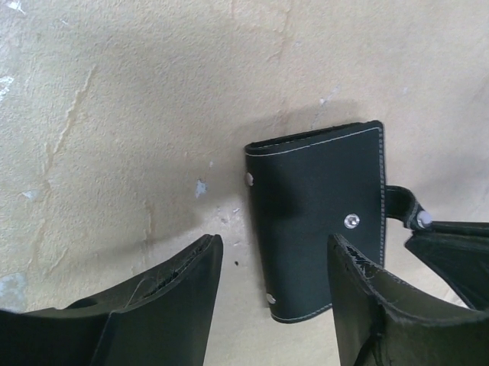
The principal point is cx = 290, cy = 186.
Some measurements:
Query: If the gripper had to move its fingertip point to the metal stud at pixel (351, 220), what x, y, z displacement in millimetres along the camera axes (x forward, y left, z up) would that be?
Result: 35, -42, 6
